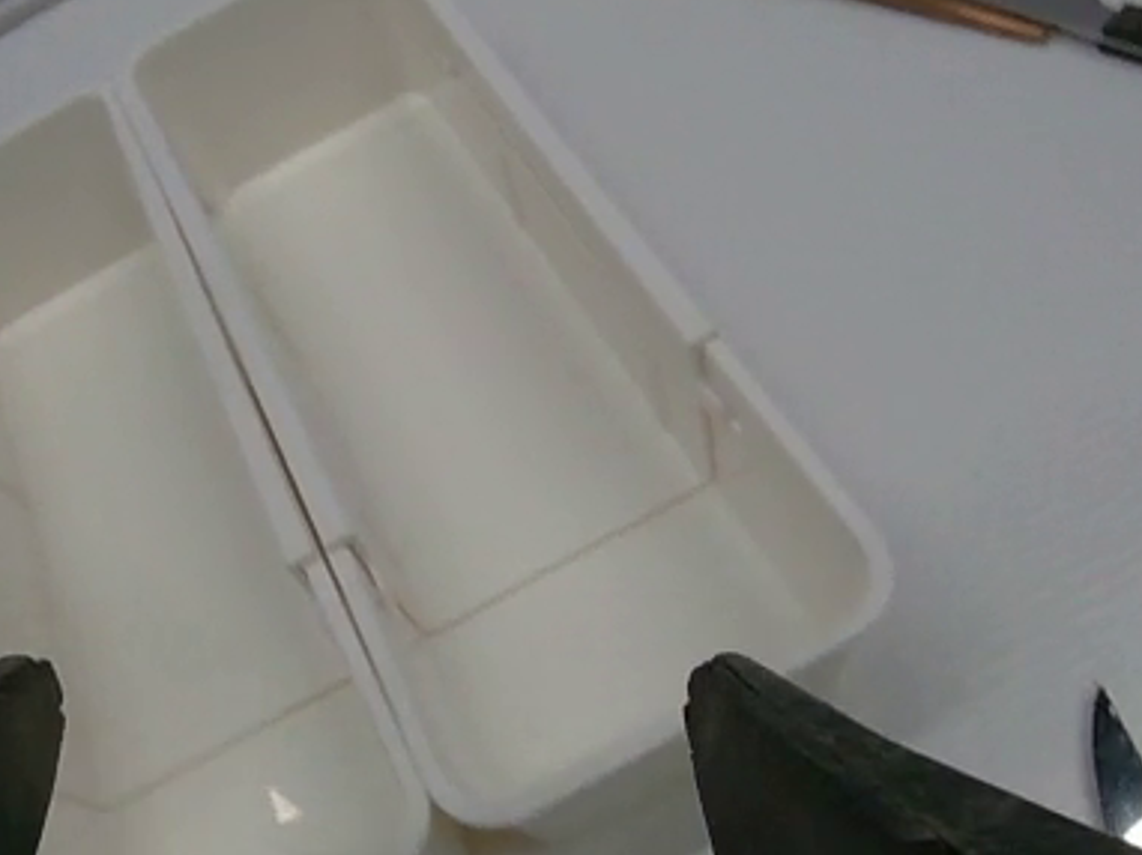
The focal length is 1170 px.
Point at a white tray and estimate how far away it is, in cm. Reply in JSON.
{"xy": [560, 497], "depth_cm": 30.9}
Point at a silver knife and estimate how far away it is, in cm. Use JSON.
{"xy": [1137, 811], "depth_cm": 23.6}
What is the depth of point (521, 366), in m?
0.332
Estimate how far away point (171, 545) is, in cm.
34.4
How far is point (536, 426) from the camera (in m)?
0.321
